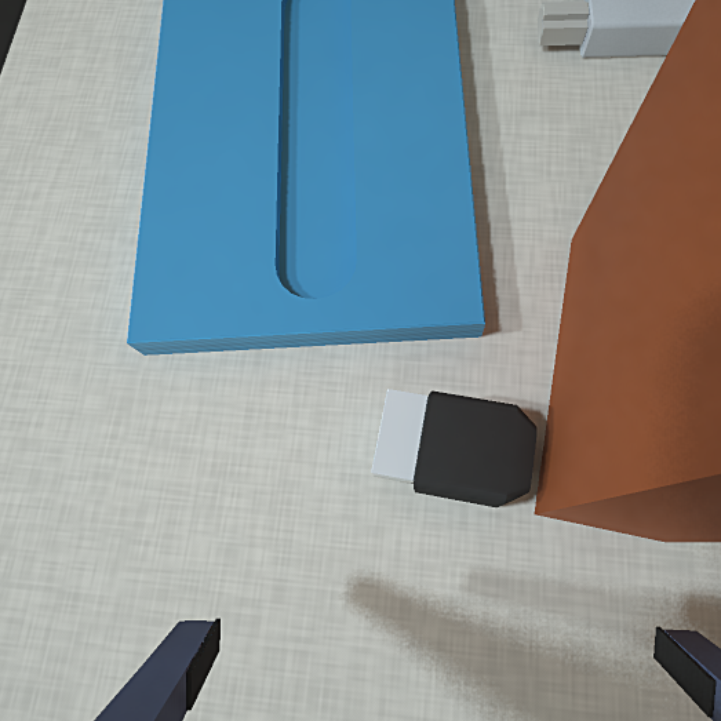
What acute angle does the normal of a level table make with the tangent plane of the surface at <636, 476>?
about 0 deg
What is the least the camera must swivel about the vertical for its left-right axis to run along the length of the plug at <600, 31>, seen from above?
about 3 deg
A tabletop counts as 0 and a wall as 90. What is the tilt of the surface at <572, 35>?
about 89 deg
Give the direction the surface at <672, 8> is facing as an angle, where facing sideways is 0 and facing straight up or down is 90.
about 90 deg
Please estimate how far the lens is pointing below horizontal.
about 70 deg
